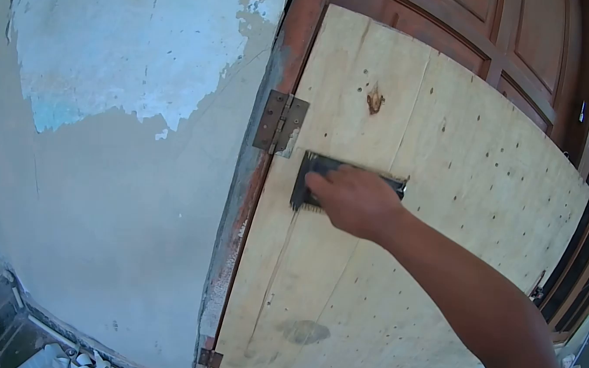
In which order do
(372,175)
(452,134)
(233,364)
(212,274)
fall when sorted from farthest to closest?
(233,364) > (212,274) > (452,134) > (372,175)

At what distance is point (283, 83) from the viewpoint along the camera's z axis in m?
0.395

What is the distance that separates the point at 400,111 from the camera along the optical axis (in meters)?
0.394

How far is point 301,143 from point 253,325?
418 millimetres

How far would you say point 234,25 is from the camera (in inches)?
13.50

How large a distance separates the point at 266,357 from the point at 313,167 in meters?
0.508

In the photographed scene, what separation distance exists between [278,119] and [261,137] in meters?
0.039

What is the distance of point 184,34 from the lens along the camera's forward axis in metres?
0.342

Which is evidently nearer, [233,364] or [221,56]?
[221,56]

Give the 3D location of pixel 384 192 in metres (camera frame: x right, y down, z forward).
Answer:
(0.118, 0.010, 0.337)

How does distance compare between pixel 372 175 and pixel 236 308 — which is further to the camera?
pixel 236 308

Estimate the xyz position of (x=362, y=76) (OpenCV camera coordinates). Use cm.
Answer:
(10.5, -16.8, 38.6)

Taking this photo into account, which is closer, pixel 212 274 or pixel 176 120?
pixel 176 120

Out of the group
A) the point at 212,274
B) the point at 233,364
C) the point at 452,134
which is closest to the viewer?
the point at 452,134

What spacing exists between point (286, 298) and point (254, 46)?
46.9 cm

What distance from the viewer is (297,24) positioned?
1.185 ft

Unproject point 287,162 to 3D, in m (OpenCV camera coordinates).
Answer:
(-0.011, -0.035, 0.433)

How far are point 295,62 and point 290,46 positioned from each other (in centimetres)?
2.7

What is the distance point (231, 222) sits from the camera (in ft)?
1.536

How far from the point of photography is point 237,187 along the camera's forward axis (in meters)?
0.449

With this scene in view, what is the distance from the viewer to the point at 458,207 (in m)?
0.432

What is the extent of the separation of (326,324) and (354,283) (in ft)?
0.427

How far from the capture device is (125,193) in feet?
1.361
